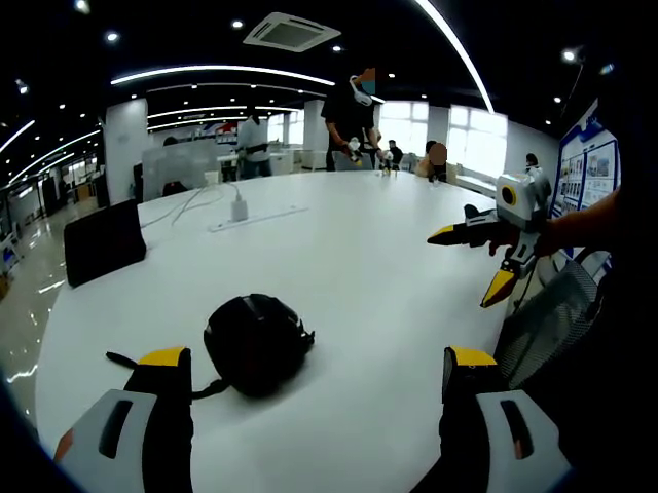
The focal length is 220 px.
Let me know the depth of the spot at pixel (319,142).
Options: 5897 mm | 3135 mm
5897 mm
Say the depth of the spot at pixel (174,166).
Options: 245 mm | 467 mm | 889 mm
889 mm
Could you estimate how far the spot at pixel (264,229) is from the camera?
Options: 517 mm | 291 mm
517 mm
